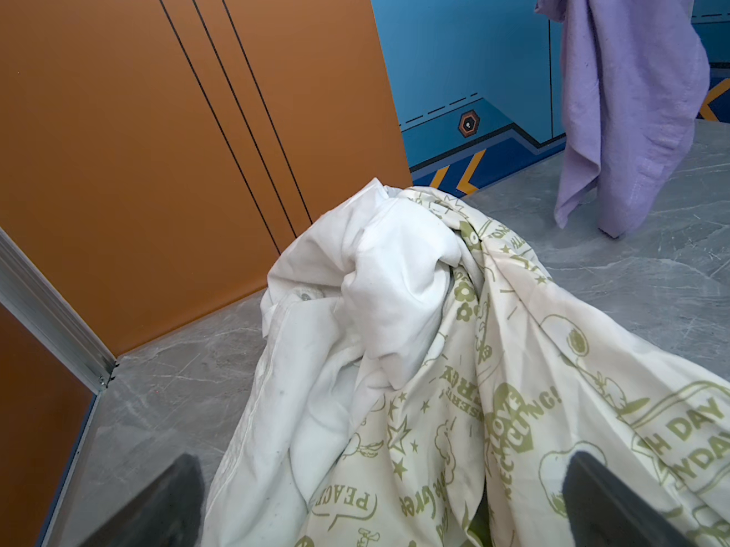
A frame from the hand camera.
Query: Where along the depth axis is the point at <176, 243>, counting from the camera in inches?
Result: Its depth is about 24.4 in.
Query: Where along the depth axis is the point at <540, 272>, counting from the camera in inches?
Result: Its depth is about 8.6 in.
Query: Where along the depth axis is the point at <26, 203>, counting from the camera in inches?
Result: Its depth is about 21.1 in.
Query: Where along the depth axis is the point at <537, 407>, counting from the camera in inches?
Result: Its depth is about 7.5 in.
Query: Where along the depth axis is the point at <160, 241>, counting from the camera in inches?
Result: Its depth is about 24.1 in.
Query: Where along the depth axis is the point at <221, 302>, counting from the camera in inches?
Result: Its depth is about 27.0 in.
